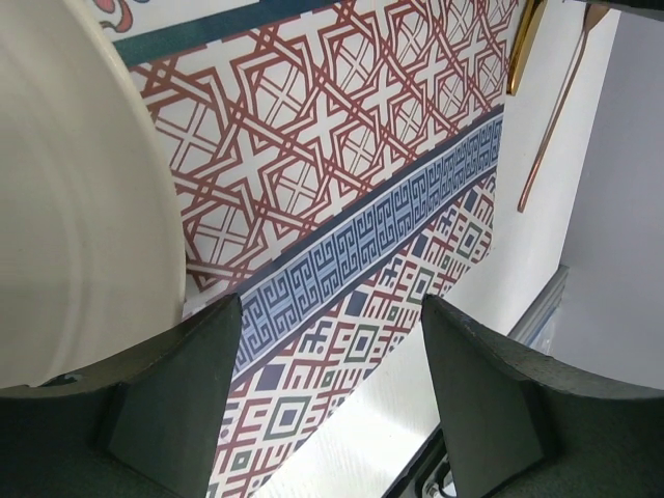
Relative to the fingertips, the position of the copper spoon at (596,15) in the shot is higher.
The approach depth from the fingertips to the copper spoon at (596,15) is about 27.1 centimetres.
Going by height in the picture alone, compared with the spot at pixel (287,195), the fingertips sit lower.
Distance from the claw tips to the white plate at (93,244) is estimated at 7.8 centimetres.
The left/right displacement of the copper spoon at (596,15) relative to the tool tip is 21.0 centimetres to the right.
